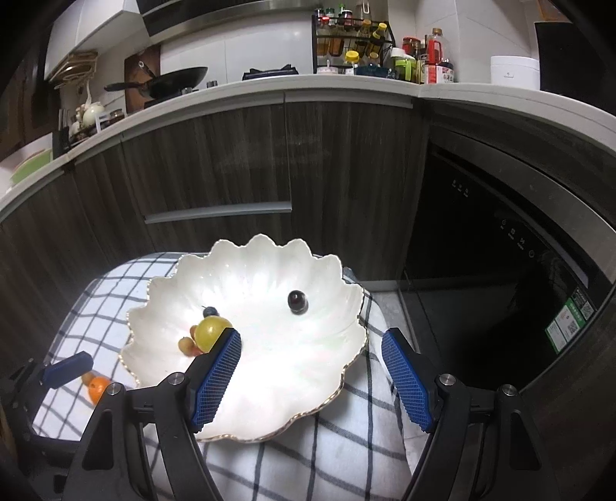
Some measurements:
the spot at (164,264) vs the spot at (315,448) nearer: The spot at (315,448)
the spot at (351,322) vs the spot at (368,133) nearer: The spot at (351,322)
the spot at (176,348) vs the spot at (249,255) nearer: The spot at (176,348)
the spot at (342,132) distance from viewpoint: 585 millimetres
point-to-point distance the spot at (342,132)–the spot at (164,264): 558 millimetres
